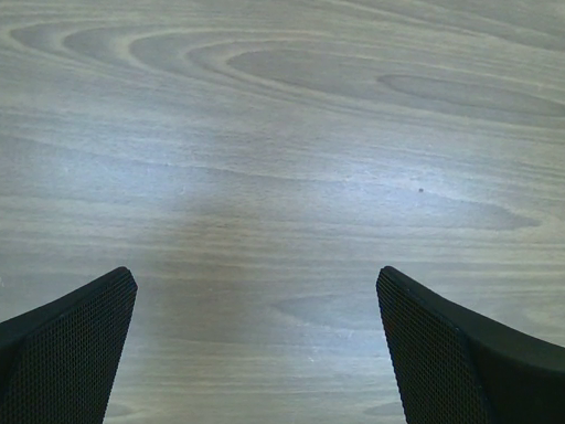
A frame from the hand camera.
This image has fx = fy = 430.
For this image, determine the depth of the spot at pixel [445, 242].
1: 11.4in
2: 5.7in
1
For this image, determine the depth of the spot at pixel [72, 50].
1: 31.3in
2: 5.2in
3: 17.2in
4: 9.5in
4
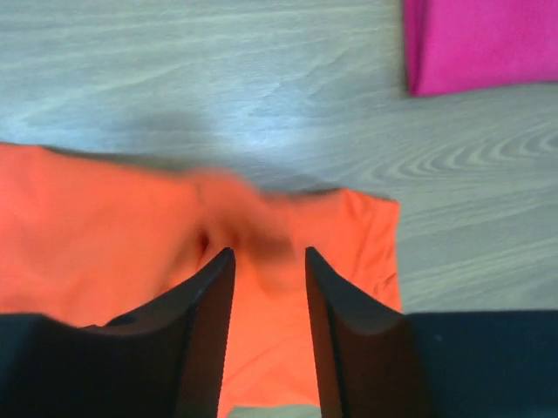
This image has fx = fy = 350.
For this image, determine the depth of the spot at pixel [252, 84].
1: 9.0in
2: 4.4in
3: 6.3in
1
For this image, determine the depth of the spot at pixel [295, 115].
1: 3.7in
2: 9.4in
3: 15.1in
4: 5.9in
2
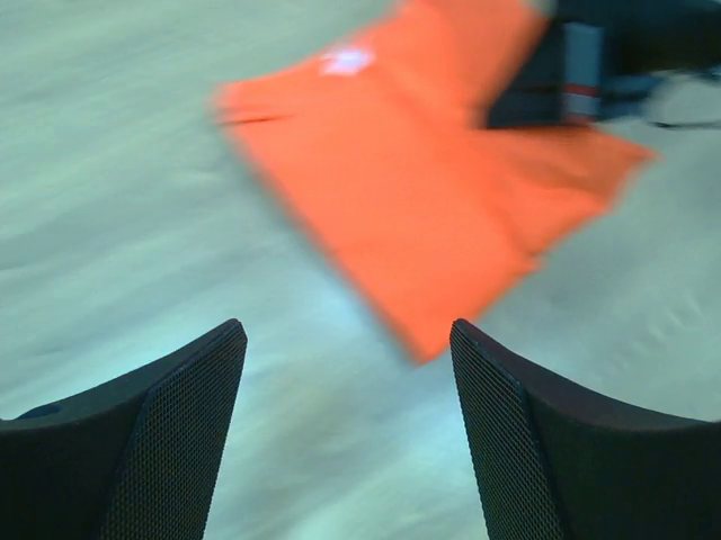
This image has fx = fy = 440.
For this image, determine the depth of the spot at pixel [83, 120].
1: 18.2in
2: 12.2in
2
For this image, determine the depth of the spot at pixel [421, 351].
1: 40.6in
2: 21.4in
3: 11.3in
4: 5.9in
3
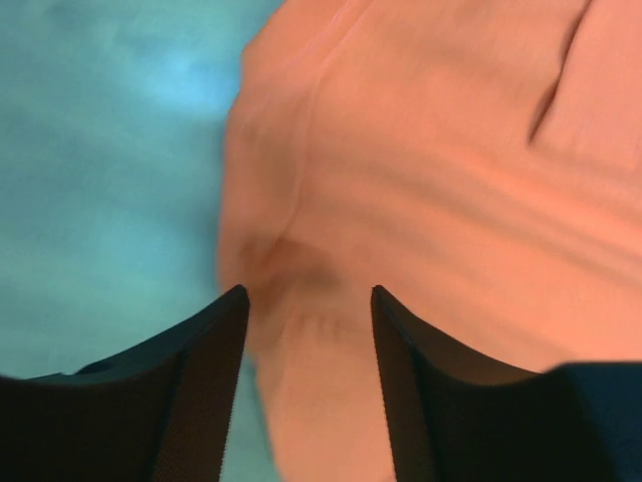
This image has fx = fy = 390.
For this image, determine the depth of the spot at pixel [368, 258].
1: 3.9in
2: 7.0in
2
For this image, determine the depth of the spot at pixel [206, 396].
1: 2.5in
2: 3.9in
2
